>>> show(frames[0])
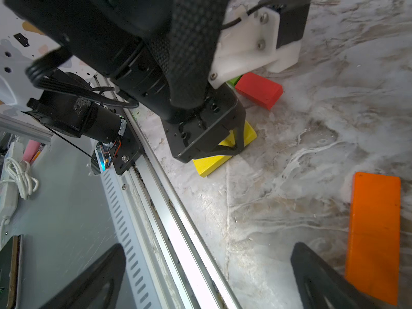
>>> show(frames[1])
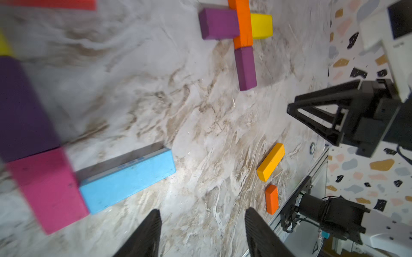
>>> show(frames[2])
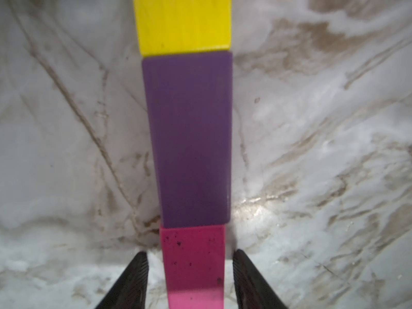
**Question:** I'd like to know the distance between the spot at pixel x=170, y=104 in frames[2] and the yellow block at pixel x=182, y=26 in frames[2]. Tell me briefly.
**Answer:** Looks like 0.8 inches.

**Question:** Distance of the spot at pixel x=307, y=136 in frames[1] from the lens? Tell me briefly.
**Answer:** Maybe 18.1 inches.

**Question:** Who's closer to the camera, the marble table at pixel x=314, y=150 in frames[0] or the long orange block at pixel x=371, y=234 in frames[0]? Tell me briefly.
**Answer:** The long orange block is nearer.

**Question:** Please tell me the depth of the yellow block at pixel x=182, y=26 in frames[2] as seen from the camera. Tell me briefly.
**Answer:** 2.1 inches or so.

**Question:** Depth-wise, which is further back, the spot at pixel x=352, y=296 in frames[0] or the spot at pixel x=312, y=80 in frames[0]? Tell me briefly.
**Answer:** The spot at pixel x=312, y=80 in frames[0] is the more distant one.

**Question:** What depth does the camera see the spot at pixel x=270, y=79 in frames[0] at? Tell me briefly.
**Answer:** About 9.5 inches.

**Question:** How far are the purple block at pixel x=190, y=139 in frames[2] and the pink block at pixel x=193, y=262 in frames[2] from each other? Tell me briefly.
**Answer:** Around 2.1 inches.

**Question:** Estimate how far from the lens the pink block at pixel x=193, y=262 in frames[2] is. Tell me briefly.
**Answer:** That's 3.0 inches.

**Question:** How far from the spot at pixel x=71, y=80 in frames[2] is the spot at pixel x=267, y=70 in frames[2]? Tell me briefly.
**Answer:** It comes to 3.1 inches.

